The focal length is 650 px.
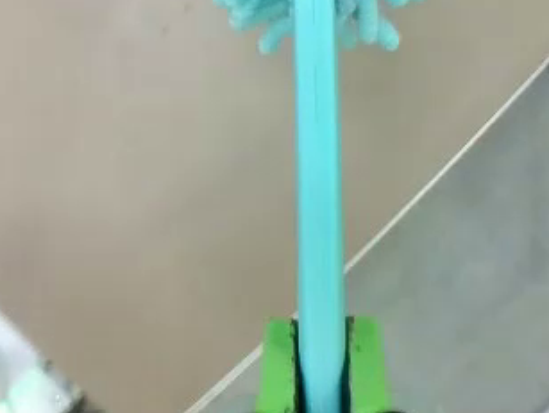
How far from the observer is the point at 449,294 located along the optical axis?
4.711 ft

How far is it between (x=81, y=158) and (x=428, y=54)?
0.275 metres

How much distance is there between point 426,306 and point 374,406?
137.7 centimetres

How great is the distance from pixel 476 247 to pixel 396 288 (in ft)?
0.677

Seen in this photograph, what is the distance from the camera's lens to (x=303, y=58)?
5.45 inches

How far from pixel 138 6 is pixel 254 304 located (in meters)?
0.244

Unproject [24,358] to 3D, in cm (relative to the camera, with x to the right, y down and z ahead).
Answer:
(-26.7, 16.5, 64.5)

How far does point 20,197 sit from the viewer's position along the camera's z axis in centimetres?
48.1

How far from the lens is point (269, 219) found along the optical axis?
1.593ft

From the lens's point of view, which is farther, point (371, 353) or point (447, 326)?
point (447, 326)

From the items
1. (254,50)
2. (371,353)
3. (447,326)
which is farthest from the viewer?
(447,326)

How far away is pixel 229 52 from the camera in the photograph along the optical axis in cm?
46.6

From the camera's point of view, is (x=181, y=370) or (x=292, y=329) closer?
(x=292, y=329)

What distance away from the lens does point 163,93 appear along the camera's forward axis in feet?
1.543

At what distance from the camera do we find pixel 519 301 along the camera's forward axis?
144.2 cm

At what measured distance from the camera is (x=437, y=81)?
47.1 centimetres

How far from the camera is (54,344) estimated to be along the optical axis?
0.500m

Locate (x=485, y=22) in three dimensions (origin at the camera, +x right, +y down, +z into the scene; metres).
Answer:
(0.163, -0.140, 0.464)

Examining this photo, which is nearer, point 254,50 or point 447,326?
point 254,50

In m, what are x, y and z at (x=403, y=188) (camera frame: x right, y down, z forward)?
(0.098, -0.013, 0.484)

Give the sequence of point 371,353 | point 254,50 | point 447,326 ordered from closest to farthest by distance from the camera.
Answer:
point 371,353
point 254,50
point 447,326

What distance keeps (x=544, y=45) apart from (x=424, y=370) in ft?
3.718

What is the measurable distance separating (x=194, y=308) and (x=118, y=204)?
99 millimetres
